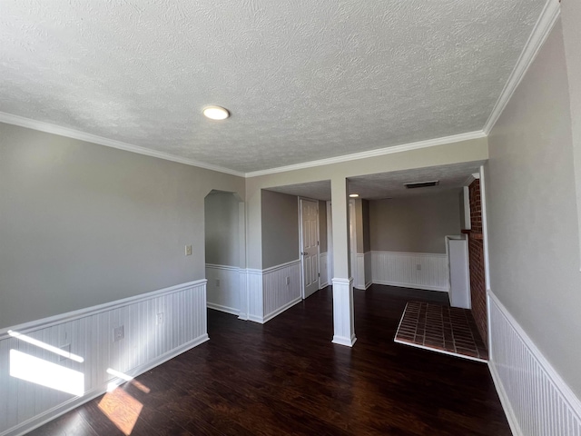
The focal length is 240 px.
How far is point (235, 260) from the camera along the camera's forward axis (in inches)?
159

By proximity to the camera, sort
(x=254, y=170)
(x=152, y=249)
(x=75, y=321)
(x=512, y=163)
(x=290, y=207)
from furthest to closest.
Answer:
(x=290, y=207)
(x=254, y=170)
(x=152, y=249)
(x=75, y=321)
(x=512, y=163)

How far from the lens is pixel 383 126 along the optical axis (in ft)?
6.74

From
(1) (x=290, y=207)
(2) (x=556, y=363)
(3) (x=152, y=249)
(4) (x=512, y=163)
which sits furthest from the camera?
(1) (x=290, y=207)

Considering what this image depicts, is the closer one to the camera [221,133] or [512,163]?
[512,163]

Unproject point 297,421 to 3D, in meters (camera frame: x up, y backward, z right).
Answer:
(-1.55, -1.81, 0.05)

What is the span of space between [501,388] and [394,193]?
3.38 m

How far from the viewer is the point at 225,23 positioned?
976 millimetres

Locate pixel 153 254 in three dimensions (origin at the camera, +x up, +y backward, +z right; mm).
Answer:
(-407, -2615, -1511)

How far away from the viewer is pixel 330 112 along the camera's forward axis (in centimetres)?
177

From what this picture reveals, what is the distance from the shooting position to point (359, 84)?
1.43 meters

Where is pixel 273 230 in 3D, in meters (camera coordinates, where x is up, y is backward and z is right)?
(-0.21, -3.98, -0.28)

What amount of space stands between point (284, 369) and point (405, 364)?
1274 millimetres

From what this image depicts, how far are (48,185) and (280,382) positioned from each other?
104 inches

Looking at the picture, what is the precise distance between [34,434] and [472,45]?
3.72 meters

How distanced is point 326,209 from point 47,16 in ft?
17.3

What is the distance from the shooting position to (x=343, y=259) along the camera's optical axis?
2965 mm

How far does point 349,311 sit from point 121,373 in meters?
2.50

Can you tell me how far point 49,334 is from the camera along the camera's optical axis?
1893 millimetres

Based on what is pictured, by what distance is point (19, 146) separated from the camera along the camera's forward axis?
1792mm

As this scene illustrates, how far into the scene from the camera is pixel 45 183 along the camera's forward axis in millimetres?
1909

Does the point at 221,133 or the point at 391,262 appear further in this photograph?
the point at 391,262

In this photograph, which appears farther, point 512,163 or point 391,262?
point 391,262
